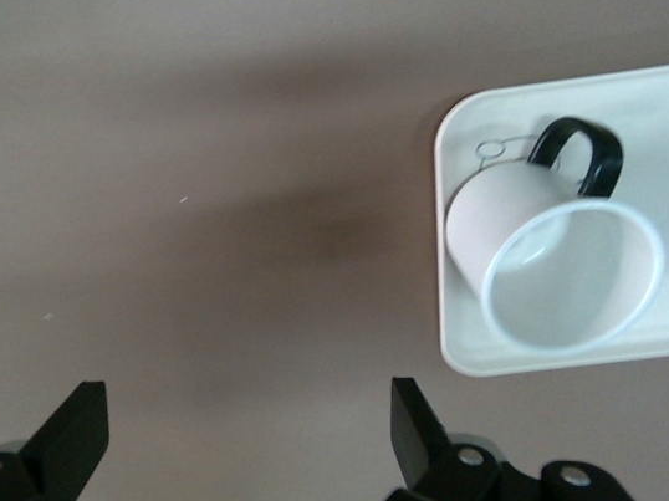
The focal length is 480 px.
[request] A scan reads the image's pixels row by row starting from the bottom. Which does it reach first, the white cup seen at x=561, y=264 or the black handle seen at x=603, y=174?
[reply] The white cup.
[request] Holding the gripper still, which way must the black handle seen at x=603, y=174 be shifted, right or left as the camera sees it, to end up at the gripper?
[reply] Left.
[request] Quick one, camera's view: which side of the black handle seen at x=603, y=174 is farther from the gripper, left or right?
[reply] Right.
